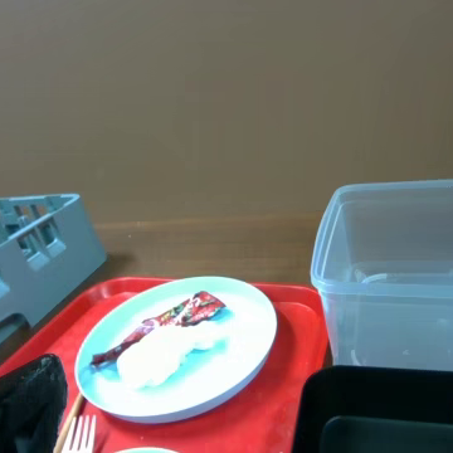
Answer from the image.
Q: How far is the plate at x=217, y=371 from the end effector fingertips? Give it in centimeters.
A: My estimate: 26.8 centimeters.
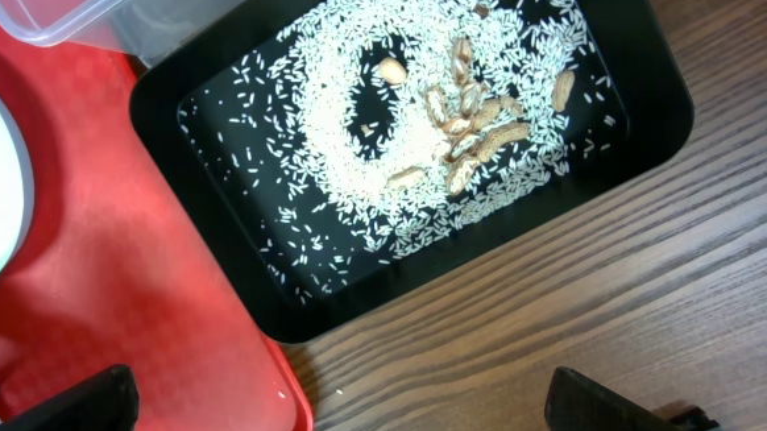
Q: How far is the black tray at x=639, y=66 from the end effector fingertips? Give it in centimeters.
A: My estimate: 24.6 centimeters.
